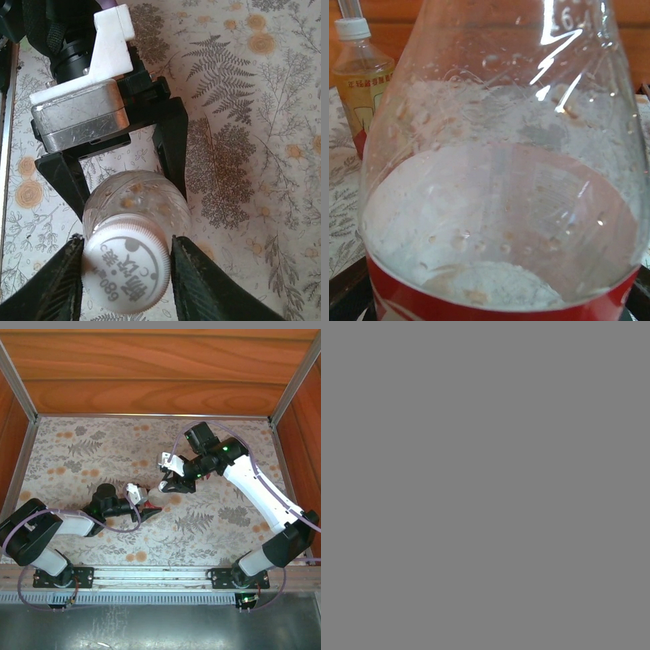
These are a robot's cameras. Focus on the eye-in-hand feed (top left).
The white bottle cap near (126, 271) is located 10 mm from the end effector's fingertips.
